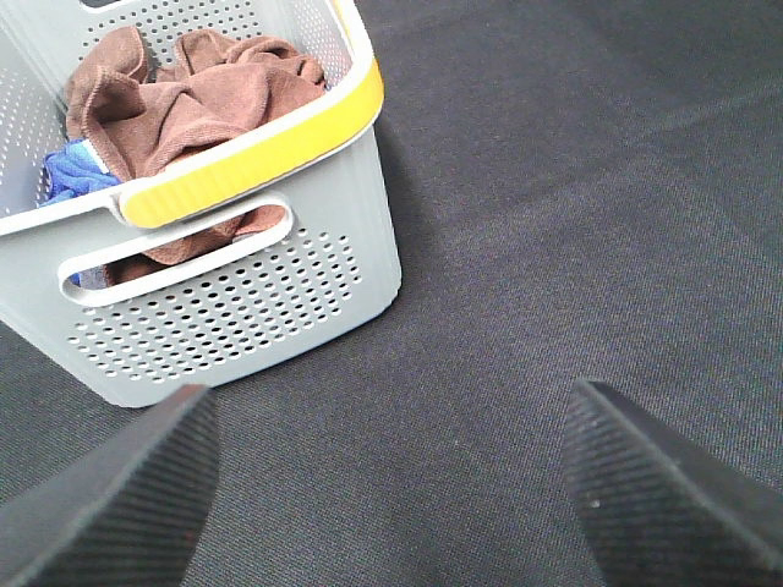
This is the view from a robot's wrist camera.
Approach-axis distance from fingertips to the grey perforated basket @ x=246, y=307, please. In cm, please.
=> Roughly 23.5 cm.
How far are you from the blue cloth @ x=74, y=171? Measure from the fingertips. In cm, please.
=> Roughly 44.2 cm.
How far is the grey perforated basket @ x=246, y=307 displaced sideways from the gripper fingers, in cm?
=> 8.3 cm left.
